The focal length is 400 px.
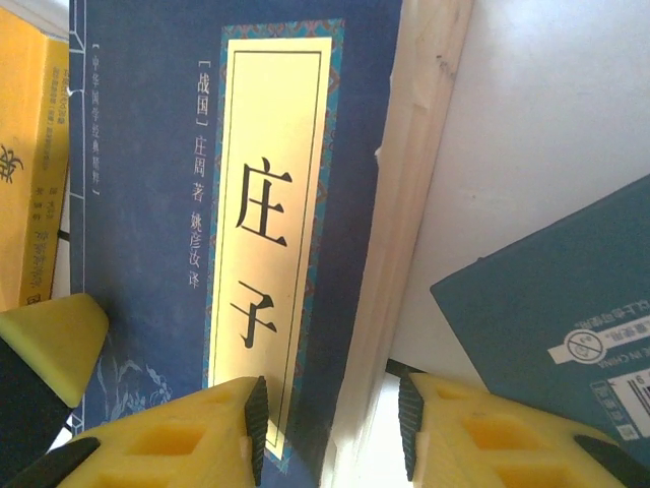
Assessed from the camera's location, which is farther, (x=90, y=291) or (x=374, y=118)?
(x=90, y=291)

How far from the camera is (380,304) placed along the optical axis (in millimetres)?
90

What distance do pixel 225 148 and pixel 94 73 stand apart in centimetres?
6.5

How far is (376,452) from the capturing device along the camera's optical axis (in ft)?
0.34

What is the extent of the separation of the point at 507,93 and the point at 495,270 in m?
0.04

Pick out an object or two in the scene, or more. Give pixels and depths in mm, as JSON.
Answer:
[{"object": "teal booklet", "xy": [559, 295], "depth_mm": 67}]

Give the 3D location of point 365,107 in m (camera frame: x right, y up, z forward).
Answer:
(0.008, 0.027, 0.078)

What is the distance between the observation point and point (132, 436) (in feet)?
0.21

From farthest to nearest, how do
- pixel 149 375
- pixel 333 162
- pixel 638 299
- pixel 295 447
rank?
pixel 149 375 > pixel 295 447 > pixel 333 162 > pixel 638 299

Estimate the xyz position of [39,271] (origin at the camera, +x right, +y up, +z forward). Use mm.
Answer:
(-127, -11, 177)

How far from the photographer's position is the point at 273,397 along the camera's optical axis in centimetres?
10.5

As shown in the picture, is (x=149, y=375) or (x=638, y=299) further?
(x=149, y=375)

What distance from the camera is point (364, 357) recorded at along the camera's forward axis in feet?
0.31

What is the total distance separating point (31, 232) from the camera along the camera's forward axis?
16.6cm

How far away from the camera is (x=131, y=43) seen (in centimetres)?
11.6

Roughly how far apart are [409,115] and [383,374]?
62 mm

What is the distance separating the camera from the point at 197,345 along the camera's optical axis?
12.1cm

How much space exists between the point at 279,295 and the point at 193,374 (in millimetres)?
49
